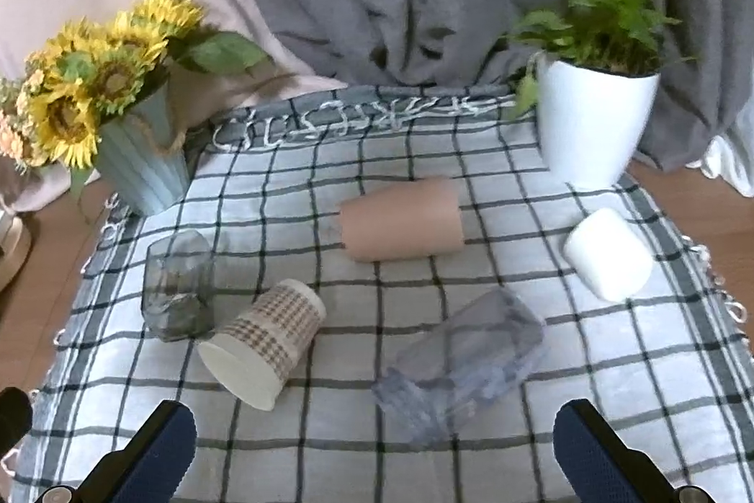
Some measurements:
Taking the camera as the origin, where is the sunflower vase? Express it as x, y, z in mm along x forward, y left, z up. Answer: (469, 275, 137)
